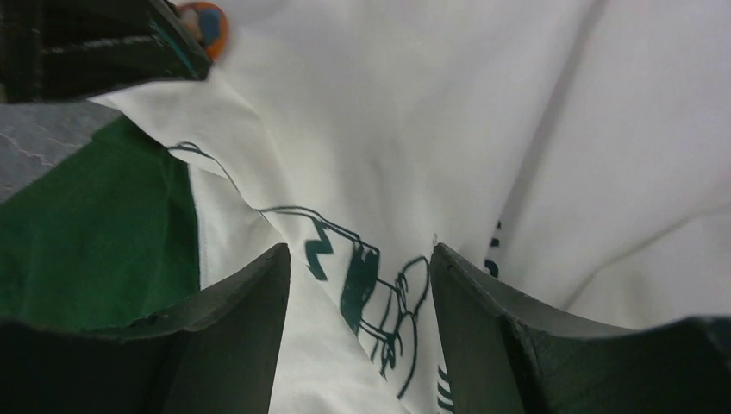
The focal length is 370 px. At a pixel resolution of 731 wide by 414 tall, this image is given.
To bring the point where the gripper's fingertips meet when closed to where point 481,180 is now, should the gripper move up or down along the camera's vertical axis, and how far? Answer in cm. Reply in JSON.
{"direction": "up", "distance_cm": 3.2}

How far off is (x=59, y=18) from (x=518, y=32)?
0.208 meters

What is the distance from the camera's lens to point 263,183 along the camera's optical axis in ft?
0.692

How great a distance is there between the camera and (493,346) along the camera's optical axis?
78mm

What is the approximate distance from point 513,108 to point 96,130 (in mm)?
290

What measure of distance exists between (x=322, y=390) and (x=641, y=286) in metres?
0.174

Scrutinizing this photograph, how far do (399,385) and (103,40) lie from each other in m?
0.207

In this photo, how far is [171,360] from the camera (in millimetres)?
57

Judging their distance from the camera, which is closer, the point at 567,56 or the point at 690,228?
the point at 690,228

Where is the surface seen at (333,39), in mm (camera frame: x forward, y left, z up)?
(233, 19, 106)

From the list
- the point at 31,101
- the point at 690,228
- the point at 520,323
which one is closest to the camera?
the point at 520,323

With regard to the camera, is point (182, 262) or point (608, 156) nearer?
point (608, 156)

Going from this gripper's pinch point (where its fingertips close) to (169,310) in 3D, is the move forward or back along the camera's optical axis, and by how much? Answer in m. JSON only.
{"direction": "back", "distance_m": 0.066}

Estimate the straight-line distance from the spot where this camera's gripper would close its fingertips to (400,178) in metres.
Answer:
0.076

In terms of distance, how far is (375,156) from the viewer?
8.60 inches

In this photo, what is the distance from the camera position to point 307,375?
0.708 ft

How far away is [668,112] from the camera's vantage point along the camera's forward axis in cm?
18.2

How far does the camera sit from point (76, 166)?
0.276 meters

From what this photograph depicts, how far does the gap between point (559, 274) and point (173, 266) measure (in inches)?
8.92

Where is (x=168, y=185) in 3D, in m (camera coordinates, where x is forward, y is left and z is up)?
(0.218, 0.115, 0.014)

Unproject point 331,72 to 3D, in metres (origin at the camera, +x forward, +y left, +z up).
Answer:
(0.231, 0.020, 0.084)

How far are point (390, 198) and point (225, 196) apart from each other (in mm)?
106

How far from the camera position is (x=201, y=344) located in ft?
0.222

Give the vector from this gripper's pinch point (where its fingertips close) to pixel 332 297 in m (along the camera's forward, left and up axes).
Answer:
(0.047, 0.015, -0.030)

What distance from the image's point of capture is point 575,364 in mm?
49

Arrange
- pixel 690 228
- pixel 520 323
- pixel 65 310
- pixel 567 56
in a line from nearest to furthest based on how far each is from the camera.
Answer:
pixel 520 323, pixel 690 228, pixel 567 56, pixel 65 310

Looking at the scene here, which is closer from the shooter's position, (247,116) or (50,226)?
(247,116)
